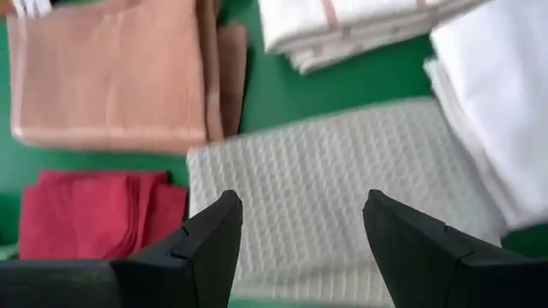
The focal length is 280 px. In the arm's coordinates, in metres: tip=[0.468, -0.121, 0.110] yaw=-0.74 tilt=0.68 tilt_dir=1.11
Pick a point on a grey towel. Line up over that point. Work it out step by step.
Grey towel: pixel (343, 197)
Spot straight below the gripper: (318, 219)
Gap right in the image ≈ 0.017 m
Gap up in the image ≈ 0.016 m
Image right, in the arm's axes = (cos(yaw), sin(yaw)) = (cos(-0.74), sin(-0.74)) = (0.738, -0.674)
Image up, in the arm's axes = (-sin(yaw), cos(yaw)) = (0.674, 0.738)
Move = gap right × image right + gap up × image up = 0.017 × (0.738, -0.674) + 0.016 × (0.674, 0.738) = (0.023, 0.000) m
Target = tip + move = (0.468, -0.121) + (0.023, 0.000) = (0.491, -0.121) m
Distance to move = √(0.023² + 0.000²) = 0.023 m
Lined up before the move (within 0.02 m)? 0.023 ≥ 0.02, so no
